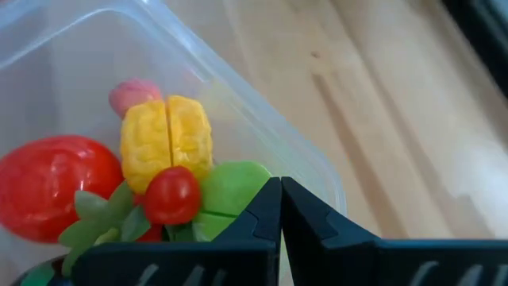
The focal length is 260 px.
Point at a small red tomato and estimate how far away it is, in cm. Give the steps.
Location: (171, 196)
Opposite edges: (165, 170), (178, 224)
Size in the image = sqrt((178 - 165)**2 + (224 - 170)**2) = 56 px
Actual size ~ 2.5 cm
Distance from the camera = focal length * actual size / size in the image = 260 * 2.5 / 56 = 11.6 cm
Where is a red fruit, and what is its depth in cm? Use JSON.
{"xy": [48, 183], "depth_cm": 12.4}
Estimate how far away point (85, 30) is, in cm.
19.4
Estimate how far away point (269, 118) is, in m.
0.184
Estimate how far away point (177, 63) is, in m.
0.192
